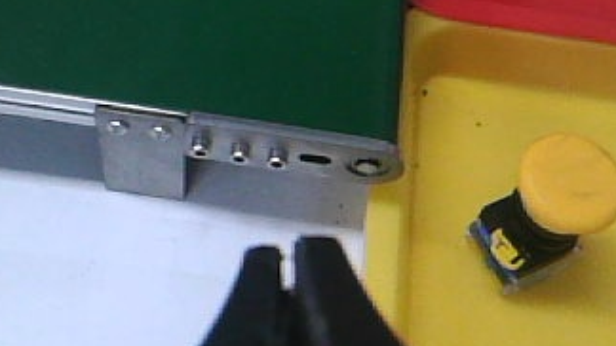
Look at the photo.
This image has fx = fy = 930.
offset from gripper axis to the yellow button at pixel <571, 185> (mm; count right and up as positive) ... (95, -84)
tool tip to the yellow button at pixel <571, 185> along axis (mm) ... 192
